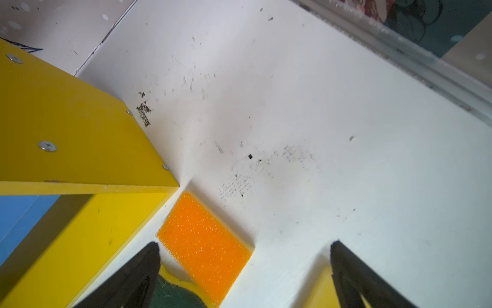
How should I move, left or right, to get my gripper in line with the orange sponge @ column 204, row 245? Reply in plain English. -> I'm going with left.
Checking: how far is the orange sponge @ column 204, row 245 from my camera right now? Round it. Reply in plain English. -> It's 21 cm away.
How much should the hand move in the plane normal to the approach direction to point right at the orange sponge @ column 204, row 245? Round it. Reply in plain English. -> Go 5 cm to the left and 10 cm down.
